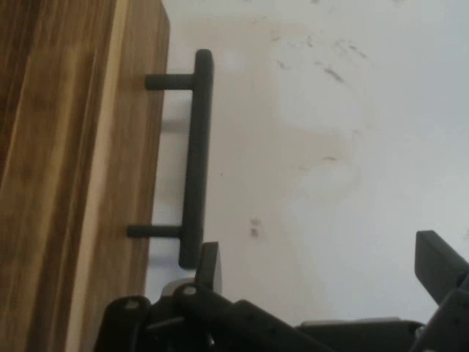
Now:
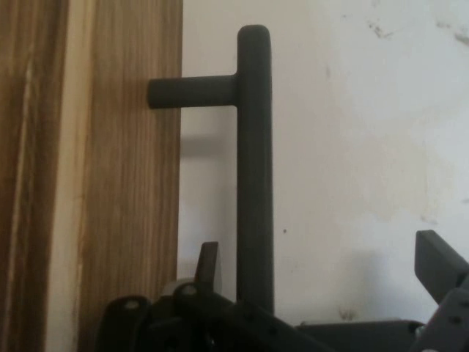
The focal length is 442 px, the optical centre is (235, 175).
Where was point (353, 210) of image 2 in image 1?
[261, 164]
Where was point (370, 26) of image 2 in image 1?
[278, 61]
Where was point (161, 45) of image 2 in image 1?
[154, 62]
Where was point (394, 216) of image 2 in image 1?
[284, 167]
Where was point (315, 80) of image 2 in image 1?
[244, 91]
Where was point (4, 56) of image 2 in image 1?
[85, 48]
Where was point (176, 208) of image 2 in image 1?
[156, 159]
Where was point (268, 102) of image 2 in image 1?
[209, 90]
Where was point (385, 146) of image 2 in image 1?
[282, 129]
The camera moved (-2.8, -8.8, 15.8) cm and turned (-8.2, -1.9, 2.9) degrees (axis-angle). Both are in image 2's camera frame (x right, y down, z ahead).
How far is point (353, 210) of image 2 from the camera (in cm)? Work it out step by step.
In image 1: (261, 164)
Lens distortion: small
With the camera's turn undone = (261, 164) rotated by (8.2, 1.9, -2.9) degrees = (274, 98)
Parallax in y = 98 - 210 = -112 px
Pixels from centre = 98 - 175 = -77 px
Depth = (focal length × move down - pixels from centre × move ahead) / parallax = (442 × (-8.8) - (-77) × 15.8) / (-112) = (-3889.6 - (-1216.6)) / (-112) = -2673 / (-112) = 23.9 cm
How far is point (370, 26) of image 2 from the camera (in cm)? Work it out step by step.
In image 1: (278, 61)
Lens distortion: small
With the camera's turn undone = (278, 61) rotated by (8.2, 1.9, -2.9) degrees = (288, -13)
Parallax in x = 288 - 370 = -82 px
Pixels from centre = 288 - 235 = 53 px
Depth = (focal length × move right - pixels from centre × move ahead) / parallax = (442 × (-2.8) - 53 × 15.8) / (-82) = (-1237.6 - 837.4) / (-82) = -2075 / (-82) = 25.3 cm
